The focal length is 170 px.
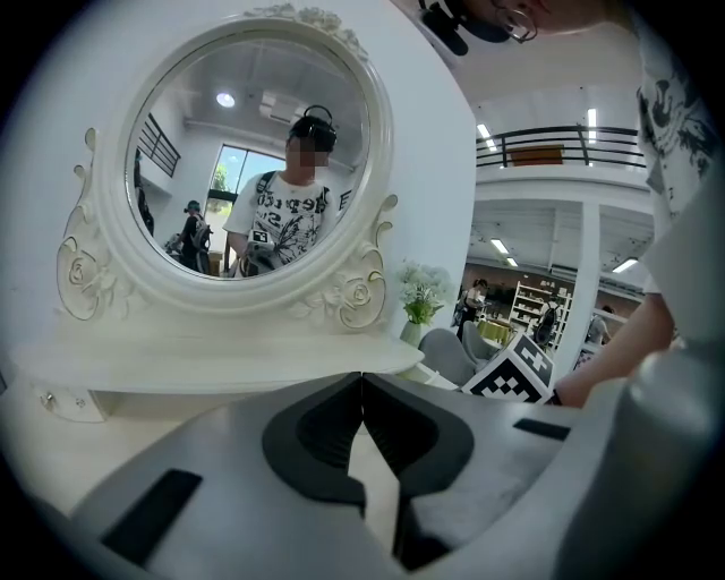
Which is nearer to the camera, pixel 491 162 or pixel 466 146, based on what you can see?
pixel 466 146

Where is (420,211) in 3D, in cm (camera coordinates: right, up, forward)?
(17.2, 23.4, 46.4)

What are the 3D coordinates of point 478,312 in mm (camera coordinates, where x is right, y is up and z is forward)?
(2476, -461, 3240)

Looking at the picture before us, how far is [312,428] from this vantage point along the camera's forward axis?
60 millimetres

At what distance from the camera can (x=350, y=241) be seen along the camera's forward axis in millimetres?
311

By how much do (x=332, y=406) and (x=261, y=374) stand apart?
0.18 m

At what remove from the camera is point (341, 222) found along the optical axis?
0.30 metres

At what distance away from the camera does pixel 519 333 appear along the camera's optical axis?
0.16m

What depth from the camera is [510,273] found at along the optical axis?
14.842 ft

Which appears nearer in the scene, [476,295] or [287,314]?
[287,314]

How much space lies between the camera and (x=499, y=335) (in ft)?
7.51

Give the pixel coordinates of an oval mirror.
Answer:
(250, 170)

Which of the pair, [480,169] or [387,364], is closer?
[387,364]

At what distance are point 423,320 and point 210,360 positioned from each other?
0.44 metres

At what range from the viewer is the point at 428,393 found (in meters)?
0.07

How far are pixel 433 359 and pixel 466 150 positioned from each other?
3.237 ft

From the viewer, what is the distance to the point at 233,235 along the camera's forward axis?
23.6 centimetres

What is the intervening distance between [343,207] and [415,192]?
0.25 m
